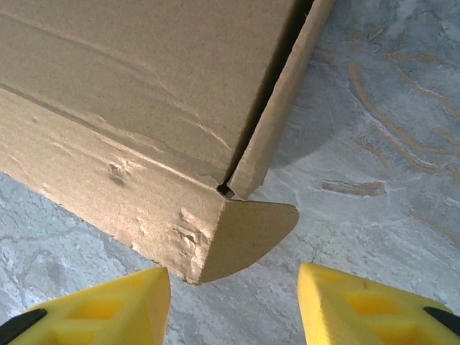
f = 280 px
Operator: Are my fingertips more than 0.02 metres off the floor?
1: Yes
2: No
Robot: 1
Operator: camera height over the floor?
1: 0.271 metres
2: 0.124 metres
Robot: 2
